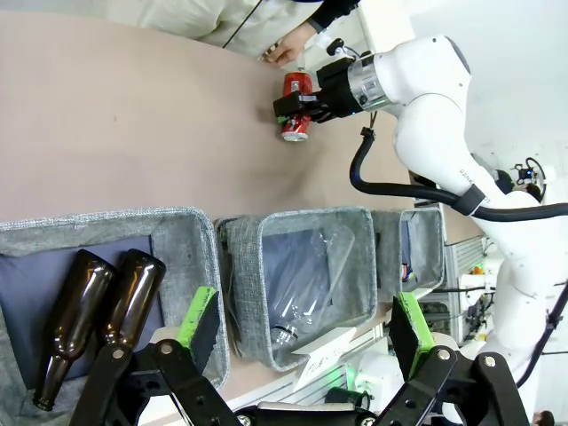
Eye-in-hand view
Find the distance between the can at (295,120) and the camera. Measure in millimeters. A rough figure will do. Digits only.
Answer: 571
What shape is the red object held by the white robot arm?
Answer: A cylinder
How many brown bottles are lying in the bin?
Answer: Two bottles
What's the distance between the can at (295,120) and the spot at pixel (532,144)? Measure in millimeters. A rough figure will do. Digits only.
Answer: 3006
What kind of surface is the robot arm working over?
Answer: It is working over a plain, light brown tabletop.
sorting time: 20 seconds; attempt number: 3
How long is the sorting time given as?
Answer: The sorting time is given as 20 seconds.
